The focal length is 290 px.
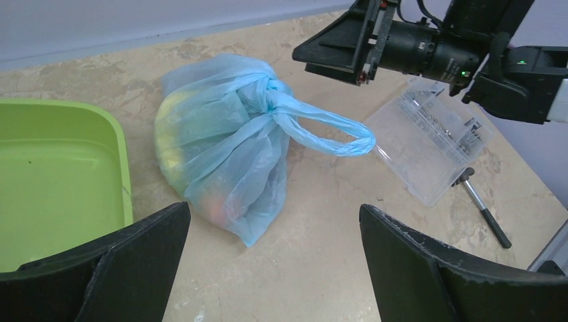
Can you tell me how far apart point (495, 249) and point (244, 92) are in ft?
1.792

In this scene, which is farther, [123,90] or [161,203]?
[123,90]

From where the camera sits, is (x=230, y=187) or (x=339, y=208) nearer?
(x=230, y=187)

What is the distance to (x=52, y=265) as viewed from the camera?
7.3 cm

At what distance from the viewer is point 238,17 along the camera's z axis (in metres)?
0.614

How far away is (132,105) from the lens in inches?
18.05

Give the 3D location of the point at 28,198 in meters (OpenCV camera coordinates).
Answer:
(-0.330, 0.045, 0.361)

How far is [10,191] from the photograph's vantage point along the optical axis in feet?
1.177

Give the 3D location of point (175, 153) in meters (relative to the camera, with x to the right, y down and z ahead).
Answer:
(-0.155, -0.013, 0.394)

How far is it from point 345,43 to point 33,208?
432mm

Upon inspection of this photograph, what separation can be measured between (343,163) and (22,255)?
46.9cm

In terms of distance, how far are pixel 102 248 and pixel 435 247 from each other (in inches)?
4.05

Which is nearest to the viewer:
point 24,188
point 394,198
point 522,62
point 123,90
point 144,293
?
point 144,293

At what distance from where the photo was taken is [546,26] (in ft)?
1.902

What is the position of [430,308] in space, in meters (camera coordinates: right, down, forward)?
(0.039, 0.040, 0.079)

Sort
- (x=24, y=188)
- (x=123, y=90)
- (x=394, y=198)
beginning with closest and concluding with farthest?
(x=24, y=188) < (x=123, y=90) < (x=394, y=198)

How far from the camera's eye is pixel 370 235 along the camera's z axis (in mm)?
127

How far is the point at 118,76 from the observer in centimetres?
47.4

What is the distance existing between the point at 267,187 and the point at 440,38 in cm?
27.5

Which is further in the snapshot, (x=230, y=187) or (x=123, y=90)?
(x=123, y=90)

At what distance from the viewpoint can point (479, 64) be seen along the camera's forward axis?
1.025ft

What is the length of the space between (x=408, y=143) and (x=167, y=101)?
1.529 ft

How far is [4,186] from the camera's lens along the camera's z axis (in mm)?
360
